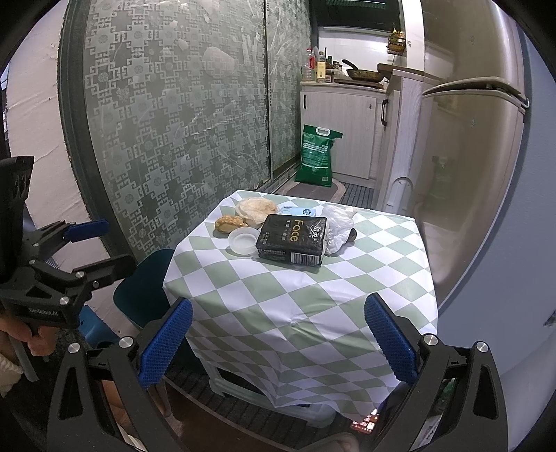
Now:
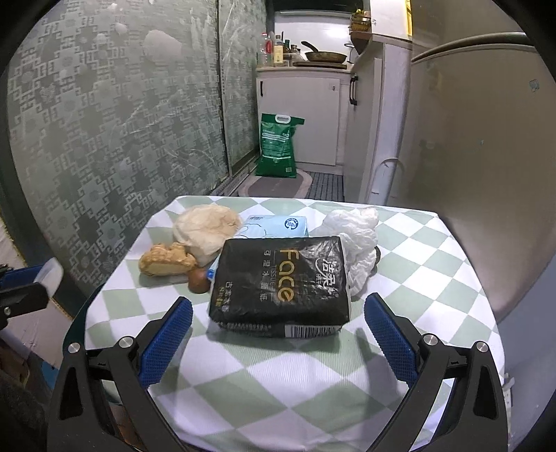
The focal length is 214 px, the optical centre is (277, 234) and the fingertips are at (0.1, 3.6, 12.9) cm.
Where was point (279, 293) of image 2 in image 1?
[291, 237]
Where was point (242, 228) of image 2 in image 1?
[278, 212]
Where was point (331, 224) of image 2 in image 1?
[326, 213]
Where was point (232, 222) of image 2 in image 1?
[273, 208]
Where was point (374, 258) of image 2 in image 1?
[348, 233]
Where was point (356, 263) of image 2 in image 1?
[337, 234]
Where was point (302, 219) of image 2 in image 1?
[313, 210]
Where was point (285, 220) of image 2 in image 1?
[303, 209]
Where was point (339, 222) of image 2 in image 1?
[330, 212]
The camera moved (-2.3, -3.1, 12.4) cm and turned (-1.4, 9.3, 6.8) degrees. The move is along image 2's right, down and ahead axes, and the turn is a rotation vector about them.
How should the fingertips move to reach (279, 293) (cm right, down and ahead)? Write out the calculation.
Match in image 1: (291, 237)
Lens distortion: small
Without the rotation = (291, 237) rotated by (1.4, -9.3, -6.8) degrees = (256, 232)
Parallax in y = 232 − 293 = -61 px
Pixels from centre = 232 − 234 = -2 px
Depth = (focal length × move down − pixels from centre × move ahead) ÷ parallax = (214 × (-3.1) − (-2) × 12.4) ÷ (-61) = (-663.4 − (-24.8)) ÷ (-61) = -638.6 ÷ (-61) = 10.5 cm
Right of the camera = (x − centre x) × depth ÷ focal length = (279 − 277) × 10.5 ÷ 214 = 0.1 cm
Down from the camera = (y − centre y) × depth ÷ focal length = (293 − 234) × 10.5 ÷ 214 = 2.9 cm
Offset = (right, down, depth) − fingertips = (0.1, 2.9, 10.5) − (0.1, 3.6, 12.9) = (0.0, -0.7, -2.4) cm
Is that point where the fingertips would close? maybe
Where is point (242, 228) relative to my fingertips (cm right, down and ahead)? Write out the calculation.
Match in image 1: (278, 212)
Lens distortion: small
Without the rotation = (278, 212) rotated by (1.4, -9.3, -6.8) degrees = (240, 208)
Parallax in y = 208 − 228 = -20 px
Pixels from centre = 208 − 234 = -26 px
Depth = (focal length × move down − pixels from centre × move ahead) ÷ parallax = (214 × (-3.1) − (-26) × 12.4) ÷ (-20) = (-663.4 − (-322.4)) ÷ (-20) = -341 ÷ (-20) = 17.1 cm
Right of the camera = (x − centre x) × depth ÷ focal length = (242 − 277) × 17.1 ÷ 214 = -2.8 cm
Down from the camera = (y − centre y) × depth ÷ focal length = (228 − 234) × 17.1 ÷ 214 = -0.5 cm
Offset = (right, down, depth) − fingertips = (-2.8, -0.5, 17.1) − (0.1, 3.6, 12.9) = (-2.9, -4.1, 4.2) cm
Is that point where the fingertips would close? no
